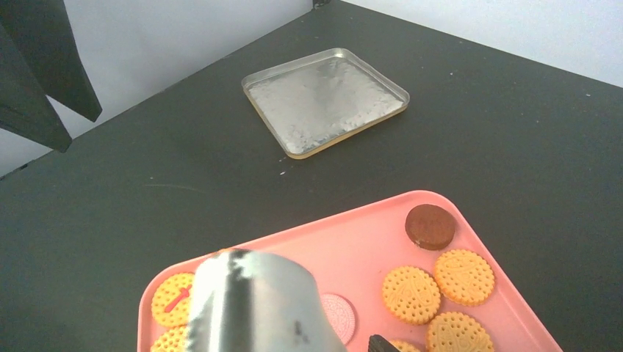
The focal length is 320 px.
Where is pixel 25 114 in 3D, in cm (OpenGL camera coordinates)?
(-17.0, 3.8, -19.0)

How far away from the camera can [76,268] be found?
31.9 cm

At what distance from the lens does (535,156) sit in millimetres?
356

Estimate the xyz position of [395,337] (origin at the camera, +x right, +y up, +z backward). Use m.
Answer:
(0.069, -0.127, -0.250)

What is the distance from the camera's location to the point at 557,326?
0.808 feet

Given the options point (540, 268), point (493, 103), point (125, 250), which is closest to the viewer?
point (540, 268)

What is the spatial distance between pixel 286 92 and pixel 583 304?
0.402m

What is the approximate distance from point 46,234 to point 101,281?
0.106m

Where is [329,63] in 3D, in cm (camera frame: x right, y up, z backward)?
(3.4, 18.1, -50.6)

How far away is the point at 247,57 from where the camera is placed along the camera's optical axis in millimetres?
554

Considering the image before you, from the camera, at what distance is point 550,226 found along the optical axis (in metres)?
0.300

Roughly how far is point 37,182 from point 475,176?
0.534m

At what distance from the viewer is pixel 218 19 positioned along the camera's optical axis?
0.584 meters

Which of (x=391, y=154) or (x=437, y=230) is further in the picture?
(x=391, y=154)

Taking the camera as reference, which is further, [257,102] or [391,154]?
[257,102]

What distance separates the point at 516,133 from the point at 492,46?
0.225 metres

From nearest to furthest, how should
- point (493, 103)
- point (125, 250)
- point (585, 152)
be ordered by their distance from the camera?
1. point (125, 250)
2. point (585, 152)
3. point (493, 103)

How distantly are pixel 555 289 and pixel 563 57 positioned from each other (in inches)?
14.83

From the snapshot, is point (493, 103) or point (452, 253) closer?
point (452, 253)

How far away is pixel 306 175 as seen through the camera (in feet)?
1.212

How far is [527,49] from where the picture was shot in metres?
0.492

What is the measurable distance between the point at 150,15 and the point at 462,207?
529 mm

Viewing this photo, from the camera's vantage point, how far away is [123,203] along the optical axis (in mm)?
368
